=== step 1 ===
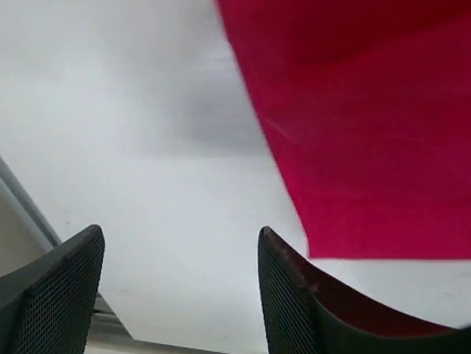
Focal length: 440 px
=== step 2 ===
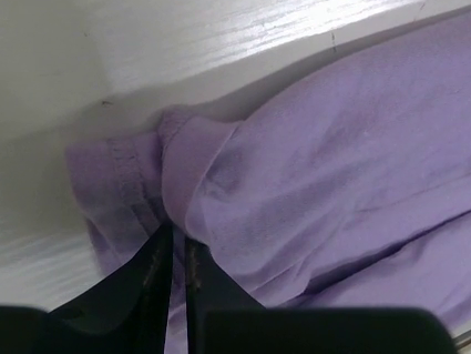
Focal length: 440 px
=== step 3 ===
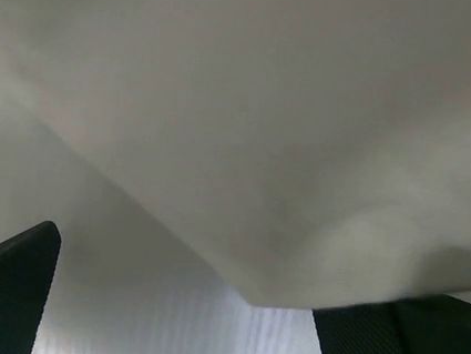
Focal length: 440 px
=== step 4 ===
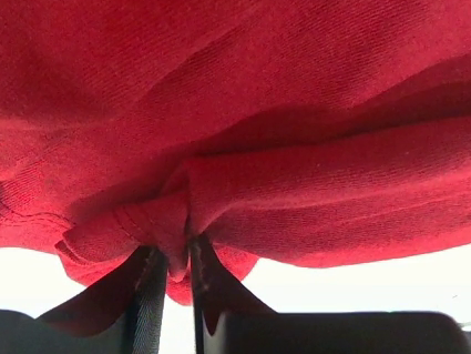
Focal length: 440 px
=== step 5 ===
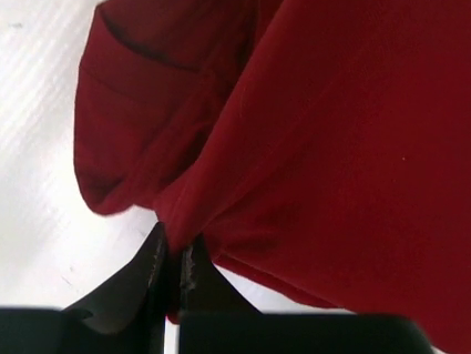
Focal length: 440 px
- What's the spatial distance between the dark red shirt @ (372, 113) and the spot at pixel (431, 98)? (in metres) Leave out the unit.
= 0.027
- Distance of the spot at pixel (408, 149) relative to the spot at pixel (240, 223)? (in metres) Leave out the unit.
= 0.084
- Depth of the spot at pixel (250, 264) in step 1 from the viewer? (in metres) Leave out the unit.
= 0.249
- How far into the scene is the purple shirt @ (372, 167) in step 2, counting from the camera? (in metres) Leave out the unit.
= 0.176
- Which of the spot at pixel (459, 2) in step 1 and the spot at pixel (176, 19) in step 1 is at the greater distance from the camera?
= spot at pixel (176, 19) in step 1
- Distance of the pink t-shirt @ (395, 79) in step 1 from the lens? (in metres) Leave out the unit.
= 0.150
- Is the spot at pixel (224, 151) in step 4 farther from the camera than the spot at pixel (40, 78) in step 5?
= nope
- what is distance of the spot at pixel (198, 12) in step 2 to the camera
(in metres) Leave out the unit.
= 0.114
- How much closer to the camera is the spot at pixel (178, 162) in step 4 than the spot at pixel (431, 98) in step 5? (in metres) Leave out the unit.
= 0.083
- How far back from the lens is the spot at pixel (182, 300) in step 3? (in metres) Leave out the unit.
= 0.164
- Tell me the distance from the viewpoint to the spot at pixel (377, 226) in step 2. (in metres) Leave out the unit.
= 0.207
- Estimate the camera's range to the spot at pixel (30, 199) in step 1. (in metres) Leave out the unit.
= 0.261
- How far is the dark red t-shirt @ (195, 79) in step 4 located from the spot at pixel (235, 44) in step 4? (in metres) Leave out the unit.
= 0.011
